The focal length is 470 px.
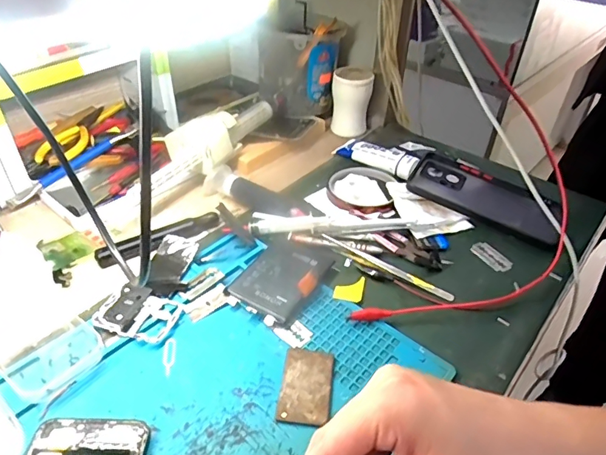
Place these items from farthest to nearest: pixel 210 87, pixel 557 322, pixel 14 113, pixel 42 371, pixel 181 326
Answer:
1. pixel 210 87
2. pixel 14 113
3. pixel 557 322
4. pixel 181 326
5. pixel 42 371

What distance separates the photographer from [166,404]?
1.088 ft

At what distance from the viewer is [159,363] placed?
35.7 cm

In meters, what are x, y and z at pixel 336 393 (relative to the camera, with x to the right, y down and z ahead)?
(0.024, 0.121, 0.341)

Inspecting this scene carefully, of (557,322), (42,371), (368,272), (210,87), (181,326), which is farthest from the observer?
(210,87)

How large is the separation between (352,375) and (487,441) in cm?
14.9

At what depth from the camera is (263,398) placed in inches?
13.24

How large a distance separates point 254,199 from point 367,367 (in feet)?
0.79

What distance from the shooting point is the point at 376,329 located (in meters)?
0.39

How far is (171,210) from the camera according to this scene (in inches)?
20.91

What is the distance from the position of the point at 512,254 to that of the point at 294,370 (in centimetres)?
25.3

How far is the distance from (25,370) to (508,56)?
1.20 m

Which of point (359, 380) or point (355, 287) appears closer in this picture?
point (359, 380)

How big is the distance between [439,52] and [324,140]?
0.76m

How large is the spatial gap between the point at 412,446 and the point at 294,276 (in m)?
0.22

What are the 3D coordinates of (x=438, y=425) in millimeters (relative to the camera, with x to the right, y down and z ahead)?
(62, 91, 214)

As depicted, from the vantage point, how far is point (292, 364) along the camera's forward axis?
1.171 ft

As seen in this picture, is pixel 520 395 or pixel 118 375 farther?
pixel 520 395

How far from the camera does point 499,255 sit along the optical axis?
460mm

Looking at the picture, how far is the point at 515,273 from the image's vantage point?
44.4 centimetres

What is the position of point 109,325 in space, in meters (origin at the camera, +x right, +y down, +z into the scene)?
(-0.156, 0.079, 0.377)

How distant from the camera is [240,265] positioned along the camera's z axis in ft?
1.45

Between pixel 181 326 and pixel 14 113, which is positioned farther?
pixel 14 113
